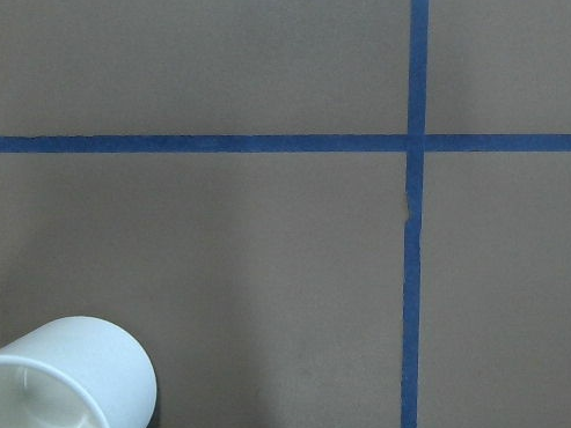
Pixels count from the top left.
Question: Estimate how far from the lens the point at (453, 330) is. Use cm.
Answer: roughly 32.1cm

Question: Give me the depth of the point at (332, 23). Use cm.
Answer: roughly 30.9cm

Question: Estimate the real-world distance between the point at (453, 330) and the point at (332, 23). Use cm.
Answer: roughly 19.5cm

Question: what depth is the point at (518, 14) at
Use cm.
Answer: roughly 30.3cm

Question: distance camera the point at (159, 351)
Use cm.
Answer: roughly 33.1cm

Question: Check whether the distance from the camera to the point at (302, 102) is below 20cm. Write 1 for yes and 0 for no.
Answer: 0

